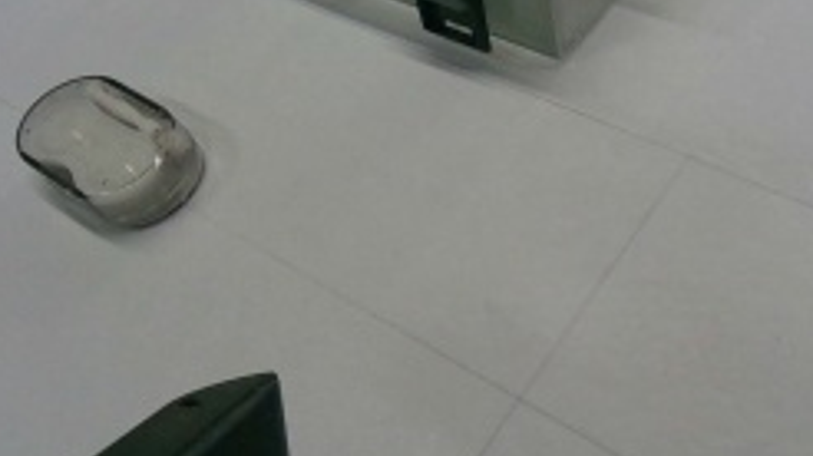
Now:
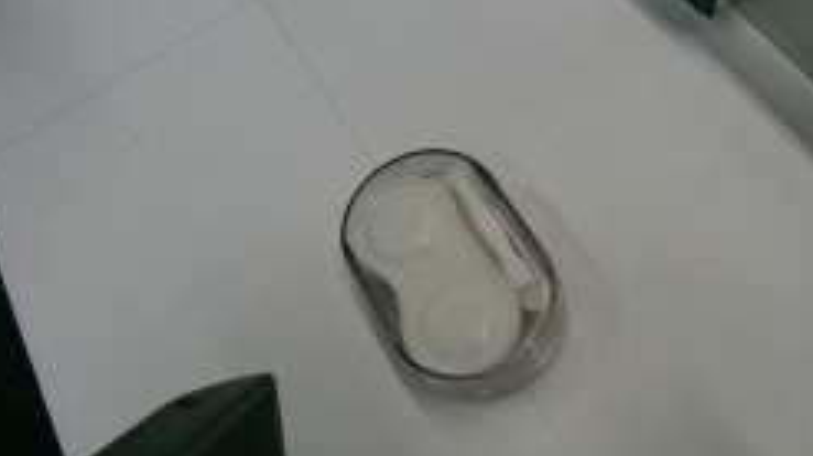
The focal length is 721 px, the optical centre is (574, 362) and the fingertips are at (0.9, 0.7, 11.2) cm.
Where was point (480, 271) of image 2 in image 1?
[124, 135]
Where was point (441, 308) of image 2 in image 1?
[101, 165]
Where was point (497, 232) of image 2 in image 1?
[129, 112]
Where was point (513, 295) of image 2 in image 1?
[150, 140]
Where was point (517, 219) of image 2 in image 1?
[141, 100]
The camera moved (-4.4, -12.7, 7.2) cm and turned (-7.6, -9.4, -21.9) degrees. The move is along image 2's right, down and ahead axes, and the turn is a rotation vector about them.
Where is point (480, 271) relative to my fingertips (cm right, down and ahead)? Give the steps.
Match in image 1: (124, 135)
Lens distortion: small
Without the rotation = (124, 135) rotated by (7.6, 9.4, 21.9) degrees = (379, -83)
Disparity in y = -83 - 271 = -354 px
Pixels from centre = -83 - 362 = -445 px
Depth = (focal length × move down - pixels from centre × move ahead) / disparity = (721 × (-12.7) - (-445) × 7.2) / (-354) = (-9156.7 - (-3204)) / (-354) = -5952.7 / (-354) = 16.8 cm
Right of the camera = (x - centre x) × depth / focal length = (480 - 574) × 16.8 / 721 = -2.2 cm
Down from the camera = (y - centre y) × depth / focal length = (271 - 362) × 16.8 / 721 = -2.1 cm
From the fingertips = (right, down, depth) - fingertips = (-2.2, -2.1, 16.8) - (0.9, 0.7, 11.2) = (-3.1, -2.8, 5.6) cm
Would the fingertips close on that exact spot? no
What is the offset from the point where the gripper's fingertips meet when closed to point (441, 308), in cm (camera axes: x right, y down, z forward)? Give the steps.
Match in image 1: (101, 165)
Lens distortion: small
Without the rotation = (101, 165) rotated by (7.6, 9.4, 21.9) degrees = (350, -60)
Disparity in y = -60 - 308 = -368 px
Pixels from centre = -60 - 362 = -422 px
Depth = (focal length × move down - pixels from centre × move ahead) / disparity = (721 × (-12.7) - (-422) × 7.2) / (-368) = (-9156.7 - (-3038.4)) / (-368) = -6118.3 / (-368) = 16.6 cm
Right of the camera = (x - centre x) × depth / focal length = (441 - 574) × 16.6 / 721 = -3.1 cm
Down from the camera = (y - centre y) × depth / focal length = (308 - 362) × 16.6 / 721 = -1.2 cm
From the fingertips = (right, down, depth) - fingertips = (-3.1, -1.2, 16.6) - (0.9, 0.7, 11.2) = (-4.0, -1.9, 5.4) cm
Would the fingertips close on that exact spot? no
